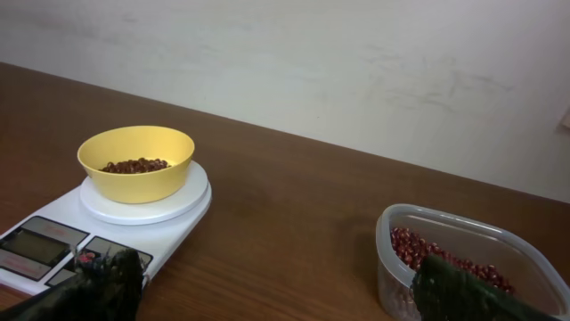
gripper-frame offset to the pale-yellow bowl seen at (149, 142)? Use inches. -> left 6.9 inches, down 2.5 inches and forward 11.0 inches
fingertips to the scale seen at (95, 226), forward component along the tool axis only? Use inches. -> around 6.6 inches
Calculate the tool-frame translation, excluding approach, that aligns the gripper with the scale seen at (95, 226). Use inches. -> left 7.6 inches and down 4.5 inches
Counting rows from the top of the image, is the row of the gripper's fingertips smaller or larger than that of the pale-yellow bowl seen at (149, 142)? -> larger
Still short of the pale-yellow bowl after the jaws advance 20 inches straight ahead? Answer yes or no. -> no
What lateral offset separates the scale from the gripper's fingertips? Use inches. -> left 7.6 inches
